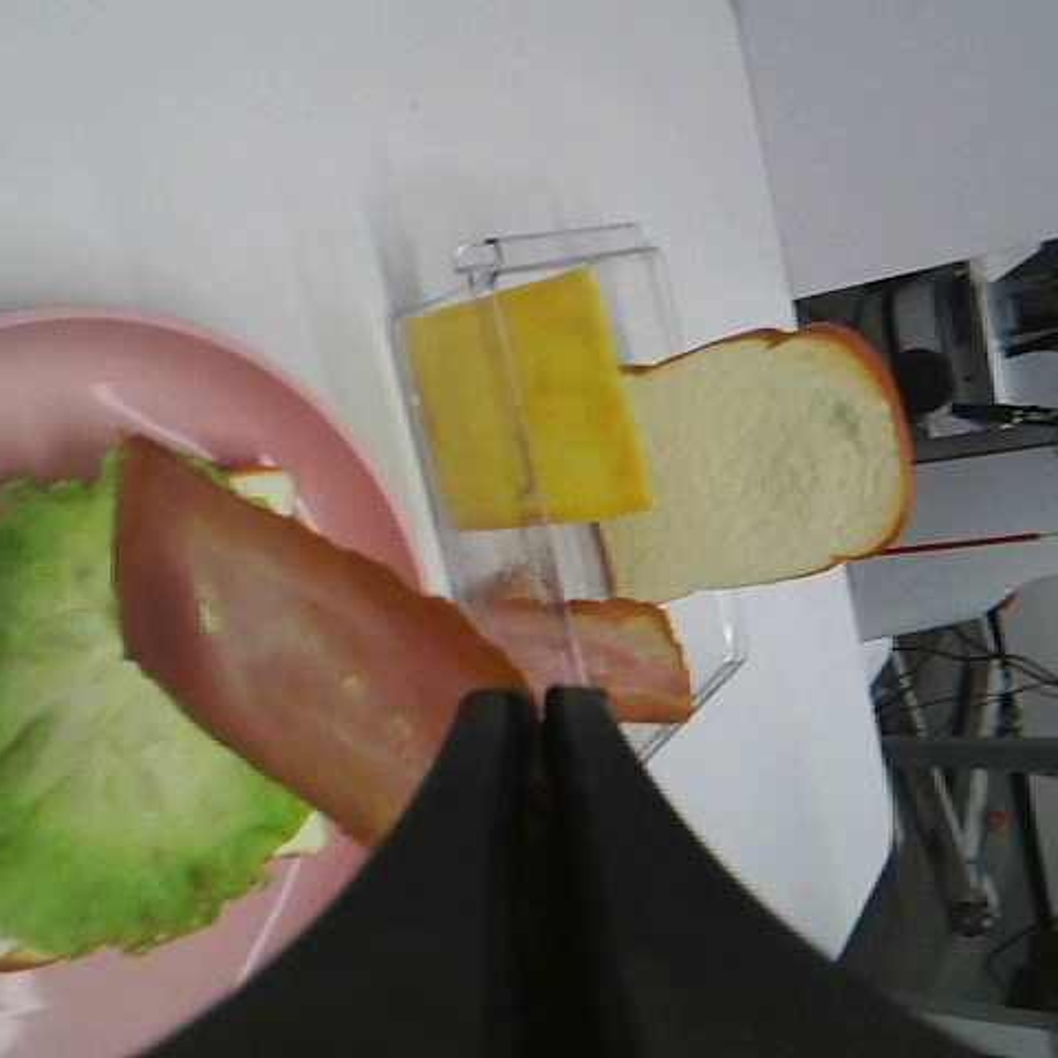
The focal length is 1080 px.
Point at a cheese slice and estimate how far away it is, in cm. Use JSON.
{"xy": [525, 413], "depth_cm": 36.2}
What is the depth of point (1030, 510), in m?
1.702
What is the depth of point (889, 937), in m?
2.850
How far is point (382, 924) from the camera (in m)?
0.074
